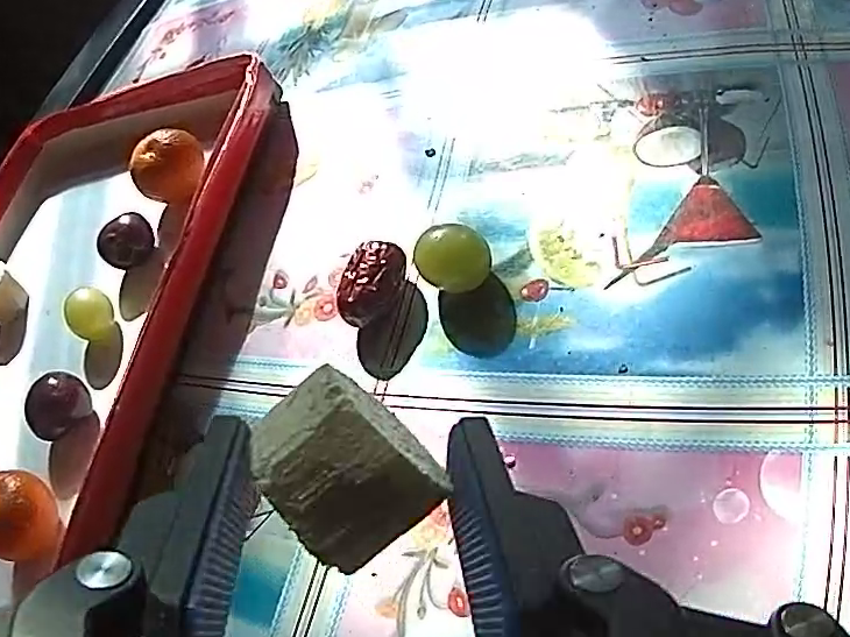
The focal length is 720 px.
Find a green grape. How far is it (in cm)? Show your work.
Position in the image: (453, 256)
Opposite edges: (425, 231), (479, 284)
Span in pixels = √((479 - 425)² + (284 - 231)²) = 76 px
Actual span ≈ 2.5 cm
Depth = focal length × actual span / span in pixels = 720 × 2.5 / 76 = 23.7 cm
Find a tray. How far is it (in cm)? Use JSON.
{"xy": [58, 183], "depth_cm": 43.0}
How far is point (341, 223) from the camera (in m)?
0.287
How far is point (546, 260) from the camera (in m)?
0.230
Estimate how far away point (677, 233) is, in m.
0.212
